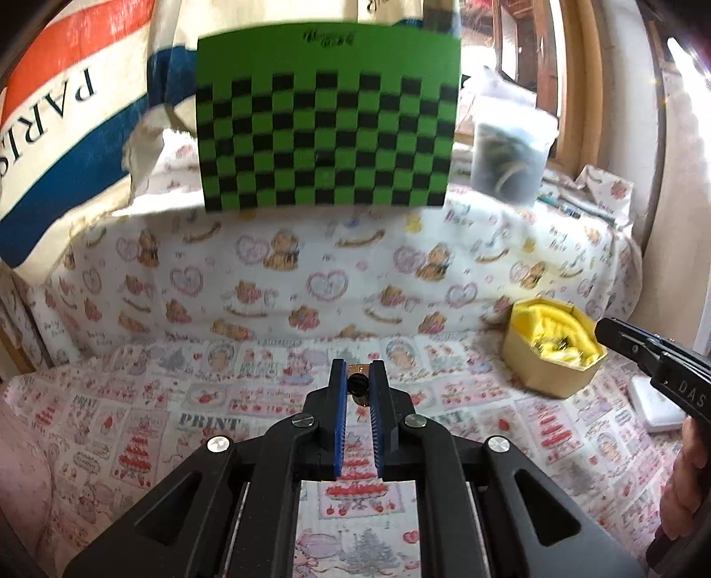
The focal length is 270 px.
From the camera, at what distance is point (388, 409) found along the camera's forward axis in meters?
0.083

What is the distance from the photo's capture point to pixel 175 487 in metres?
0.044

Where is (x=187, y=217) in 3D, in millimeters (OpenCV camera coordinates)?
(-135, -65, 186)

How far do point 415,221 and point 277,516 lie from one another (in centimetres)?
21.0

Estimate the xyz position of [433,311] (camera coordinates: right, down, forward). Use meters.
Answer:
(0.080, 0.014, 0.267)

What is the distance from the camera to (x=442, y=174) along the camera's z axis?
170 mm

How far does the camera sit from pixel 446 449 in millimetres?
61

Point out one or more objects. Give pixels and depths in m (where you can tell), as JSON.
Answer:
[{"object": "patchwork-print cloth", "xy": [133, 436]}, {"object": "striped bag", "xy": [67, 134]}, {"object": "green box", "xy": [326, 139], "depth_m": 0.150}, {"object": "white cloth", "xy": [311, 267], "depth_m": 0.227}, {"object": "translucent tub", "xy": [511, 151], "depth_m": 0.199}]

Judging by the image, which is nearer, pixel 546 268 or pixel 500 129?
pixel 500 129

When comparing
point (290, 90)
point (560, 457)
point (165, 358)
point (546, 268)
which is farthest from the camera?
point (546, 268)

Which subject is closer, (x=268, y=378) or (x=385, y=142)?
(x=385, y=142)

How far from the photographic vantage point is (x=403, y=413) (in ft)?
0.271

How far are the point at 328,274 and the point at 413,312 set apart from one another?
0.308 ft

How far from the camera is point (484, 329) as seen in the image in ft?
0.957

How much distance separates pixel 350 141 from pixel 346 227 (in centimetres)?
7.2

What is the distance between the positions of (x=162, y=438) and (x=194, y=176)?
10.74 inches

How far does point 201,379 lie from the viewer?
21.0cm

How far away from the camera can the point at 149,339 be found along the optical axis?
0.245m
